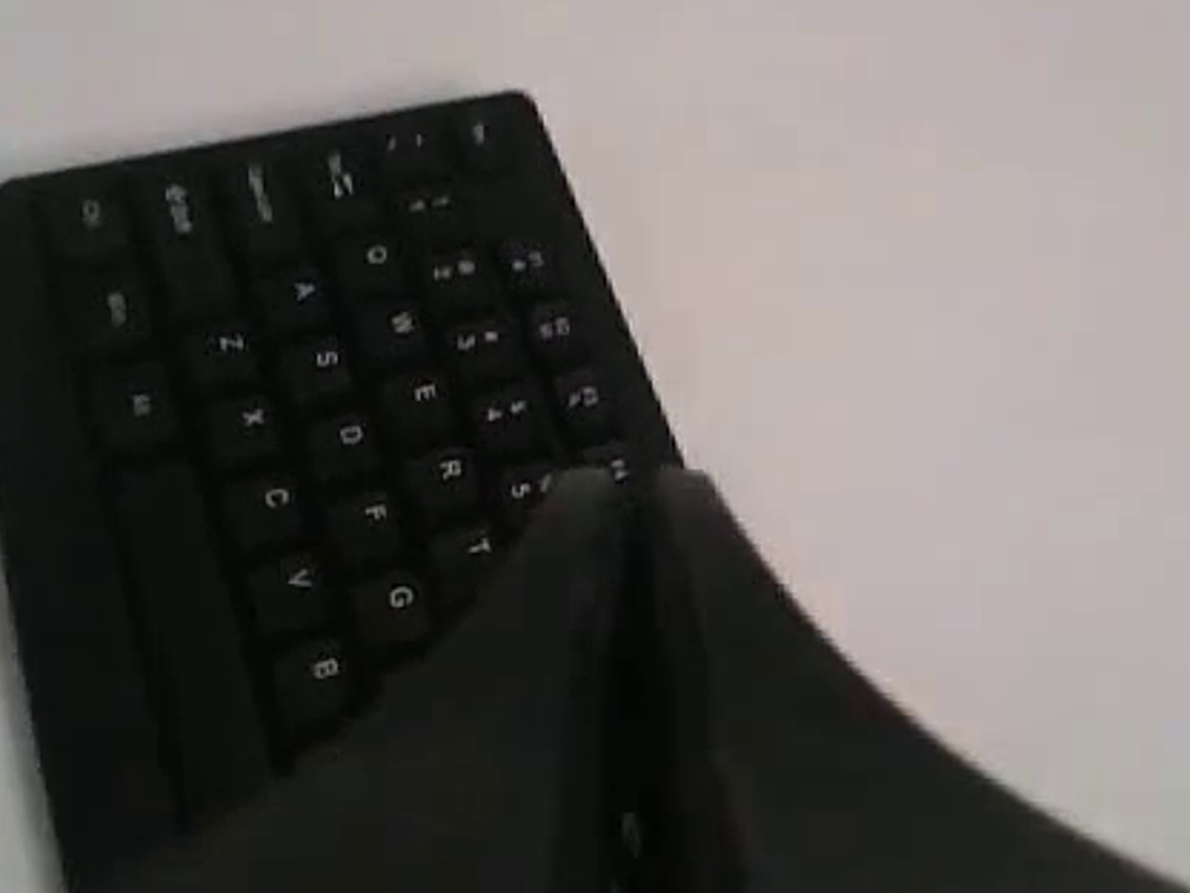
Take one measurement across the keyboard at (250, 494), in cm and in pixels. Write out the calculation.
Real size ≈ 14.5 cm
Opposite edges: (0, 542), (663, 416)
Apparent size = √((663 - 0)² + (542 - 416)²) = 675 px
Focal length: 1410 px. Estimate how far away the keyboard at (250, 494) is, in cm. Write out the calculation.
Distance = focal length × real size / apparent size = 1410 × 14.5 / 675 = 30.3 cm
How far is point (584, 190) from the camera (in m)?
0.38
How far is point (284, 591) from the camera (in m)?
0.29
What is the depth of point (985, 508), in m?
0.36
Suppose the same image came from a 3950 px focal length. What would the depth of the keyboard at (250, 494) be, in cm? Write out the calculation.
Distance = focal length × real size / apparent size = 3950 × 14.5 / 675 = 84.9 cm
